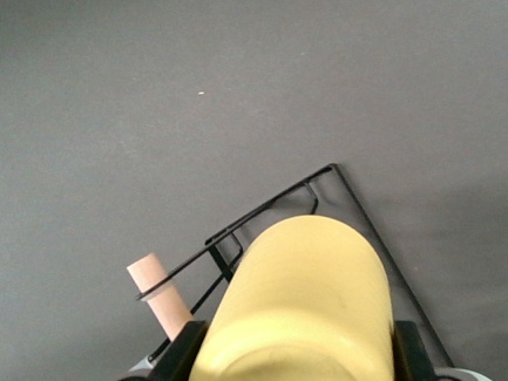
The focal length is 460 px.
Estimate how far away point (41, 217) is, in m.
0.426
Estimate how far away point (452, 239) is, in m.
0.355
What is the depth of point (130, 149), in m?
0.396
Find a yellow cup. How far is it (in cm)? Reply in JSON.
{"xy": [295, 333], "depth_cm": 12.1}
